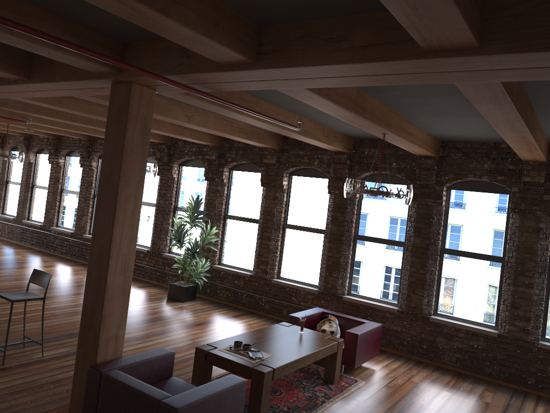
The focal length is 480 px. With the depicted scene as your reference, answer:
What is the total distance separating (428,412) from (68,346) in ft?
14.7

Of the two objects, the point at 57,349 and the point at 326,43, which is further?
the point at 57,349

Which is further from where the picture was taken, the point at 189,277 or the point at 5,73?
the point at 189,277

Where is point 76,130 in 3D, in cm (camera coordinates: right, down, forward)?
(-429, -117, 1028)

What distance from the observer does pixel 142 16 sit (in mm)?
2663

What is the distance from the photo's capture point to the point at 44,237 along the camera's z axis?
1312cm

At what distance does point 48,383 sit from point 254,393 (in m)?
2.22

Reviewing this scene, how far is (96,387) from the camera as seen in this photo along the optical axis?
397 centimetres

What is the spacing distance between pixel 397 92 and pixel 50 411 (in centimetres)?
447

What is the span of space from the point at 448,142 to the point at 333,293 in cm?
315

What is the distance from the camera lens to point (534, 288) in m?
6.57

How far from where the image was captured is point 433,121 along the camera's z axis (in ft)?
19.6

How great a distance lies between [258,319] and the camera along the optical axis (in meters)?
8.56

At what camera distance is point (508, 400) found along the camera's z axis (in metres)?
6.08

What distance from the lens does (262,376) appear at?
4.53 meters

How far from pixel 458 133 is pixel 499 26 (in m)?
4.32

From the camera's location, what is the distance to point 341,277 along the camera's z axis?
26.8 ft

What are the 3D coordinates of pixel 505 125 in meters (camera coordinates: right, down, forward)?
(2.13, -0.54, 4.39)

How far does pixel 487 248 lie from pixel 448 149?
5.22 feet

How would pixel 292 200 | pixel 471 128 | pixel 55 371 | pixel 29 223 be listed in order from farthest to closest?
pixel 29 223, pixel 292 200, pixel 471 128, pixel 55 371

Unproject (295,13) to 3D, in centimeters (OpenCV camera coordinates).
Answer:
(13, -109, 304)

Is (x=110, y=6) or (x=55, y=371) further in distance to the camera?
(x=55, y=371)

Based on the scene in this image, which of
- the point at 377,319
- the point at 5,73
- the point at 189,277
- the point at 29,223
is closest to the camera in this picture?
the point at 5,73
